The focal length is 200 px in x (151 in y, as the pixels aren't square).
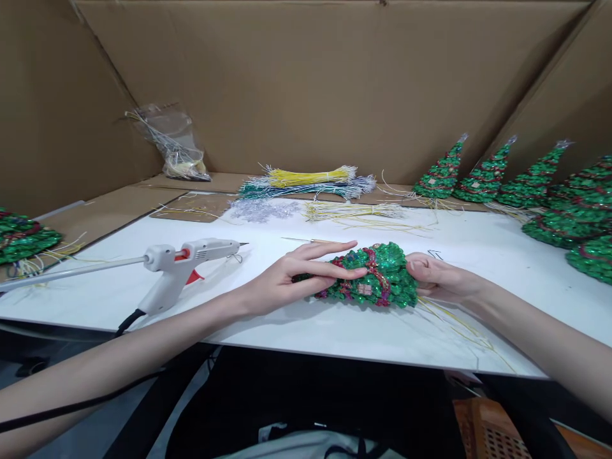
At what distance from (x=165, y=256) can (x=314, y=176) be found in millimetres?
444

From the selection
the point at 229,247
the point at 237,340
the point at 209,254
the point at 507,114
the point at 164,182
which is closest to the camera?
the point at 237,340

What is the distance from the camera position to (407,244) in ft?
1.181

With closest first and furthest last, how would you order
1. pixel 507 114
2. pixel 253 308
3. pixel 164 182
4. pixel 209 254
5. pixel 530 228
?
pixel 253 308
pixel 209 254
pixel 530 228
pixel 507 114
pixel 164 182

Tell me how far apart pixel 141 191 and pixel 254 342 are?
574 millimetres

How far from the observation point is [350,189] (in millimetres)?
524

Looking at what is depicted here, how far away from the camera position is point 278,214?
452mm

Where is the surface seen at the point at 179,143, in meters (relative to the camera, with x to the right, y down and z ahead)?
(-0.363, -0.329, 0.606)

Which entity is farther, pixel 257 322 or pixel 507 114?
pixel 507 114

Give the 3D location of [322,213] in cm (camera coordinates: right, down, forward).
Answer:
(3.7, -4.8, 44.3)

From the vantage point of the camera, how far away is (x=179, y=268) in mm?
241

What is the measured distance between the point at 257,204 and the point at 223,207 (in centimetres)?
7.7

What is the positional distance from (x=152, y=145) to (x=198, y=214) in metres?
0.404

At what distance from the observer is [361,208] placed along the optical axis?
0.454m

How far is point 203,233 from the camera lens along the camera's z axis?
39.5 cm

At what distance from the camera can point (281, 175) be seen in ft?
1.772

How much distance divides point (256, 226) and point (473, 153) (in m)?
0.612

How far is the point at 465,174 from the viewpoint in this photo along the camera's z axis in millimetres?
536

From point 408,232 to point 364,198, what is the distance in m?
0.183

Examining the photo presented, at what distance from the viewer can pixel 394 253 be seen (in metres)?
0.220

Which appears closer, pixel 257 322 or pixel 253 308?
pixel 253 308

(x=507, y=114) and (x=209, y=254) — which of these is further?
(x=507, y=114)

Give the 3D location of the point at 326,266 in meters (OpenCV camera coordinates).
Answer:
(0.022, 0.051, 0.205)
